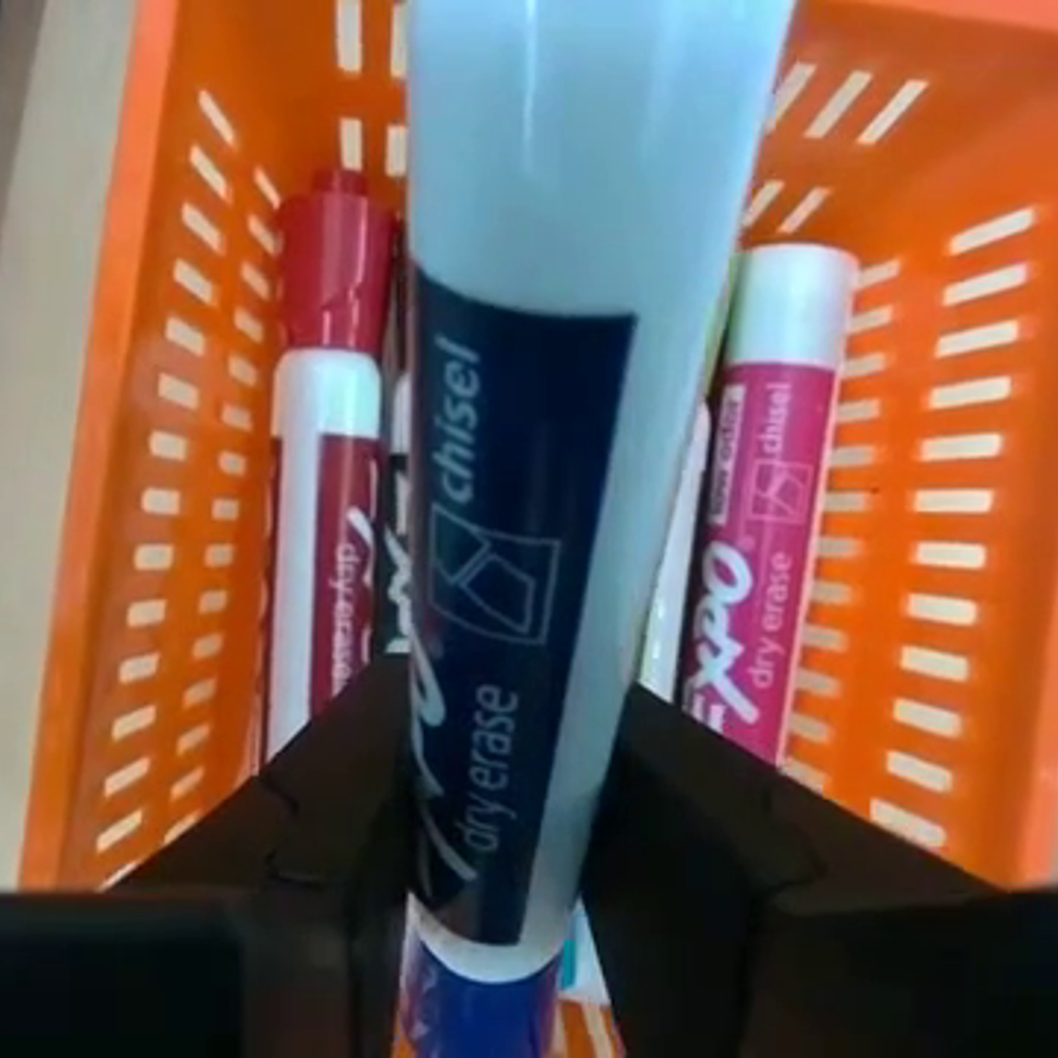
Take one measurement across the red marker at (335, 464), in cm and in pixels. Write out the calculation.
True size ≈ 1.5 cm
Edge pixels: (274, 463), (377, 466)
Size in the image = √((377 − 274)² + (466 − 463)²) = 103 px
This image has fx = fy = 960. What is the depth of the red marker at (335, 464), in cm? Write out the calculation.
Distance from the camera = focal length × true size ÷ size in the image = 960 × 1.5 ÷ 103 = 14.0 cm
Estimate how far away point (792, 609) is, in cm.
14.2
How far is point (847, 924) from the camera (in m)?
0.050
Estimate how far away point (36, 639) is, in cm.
15.9
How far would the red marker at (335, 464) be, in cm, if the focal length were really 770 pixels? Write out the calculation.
Distance from the camera = focal length × true size ÷ size in the image = 770 × 1.5 ÷ 103 = 11.2 cm
